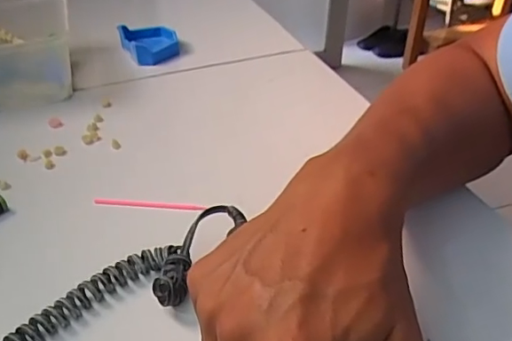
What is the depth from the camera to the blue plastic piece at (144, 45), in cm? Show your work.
Opposite edges: (121, 44), (179, 46)
Physical size across the line of sight ~ 7.3 cm
Size in the image = sqrt((179 - 121)**2 + (46 - 44)**2) = 58 px
Focal length ~ 500 px
Depth = focal length * physical size / size in the image = 500 * 7.3 / 58 = 62.9 cm
